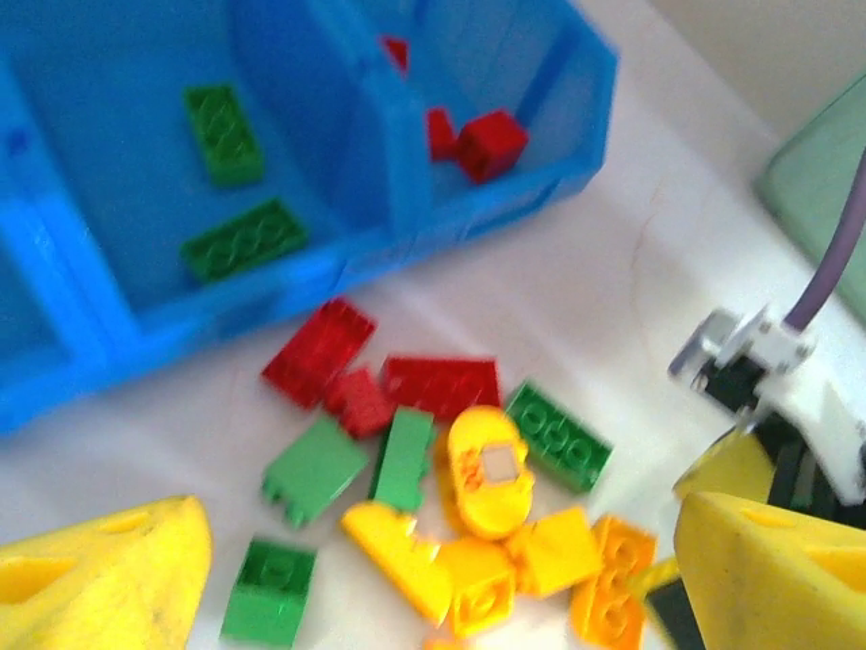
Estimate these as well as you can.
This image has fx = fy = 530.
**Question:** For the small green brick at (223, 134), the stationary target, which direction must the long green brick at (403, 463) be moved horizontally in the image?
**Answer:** left

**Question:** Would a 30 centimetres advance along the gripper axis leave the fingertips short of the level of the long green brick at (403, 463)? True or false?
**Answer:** False.

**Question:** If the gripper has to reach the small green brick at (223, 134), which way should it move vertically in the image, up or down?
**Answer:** up

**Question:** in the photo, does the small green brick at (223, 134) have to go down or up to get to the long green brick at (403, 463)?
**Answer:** down

